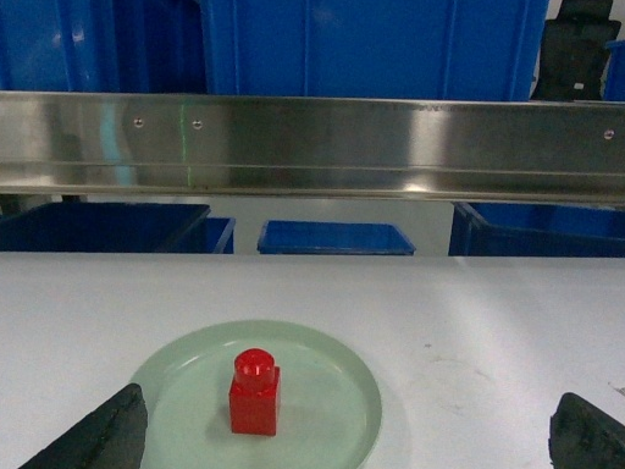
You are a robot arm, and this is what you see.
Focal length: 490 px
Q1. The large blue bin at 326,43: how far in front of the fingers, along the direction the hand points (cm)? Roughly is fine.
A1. 43

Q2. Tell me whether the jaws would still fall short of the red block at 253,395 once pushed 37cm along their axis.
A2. no

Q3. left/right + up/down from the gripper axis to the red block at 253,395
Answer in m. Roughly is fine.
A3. 0.04 left, then 0.14 down

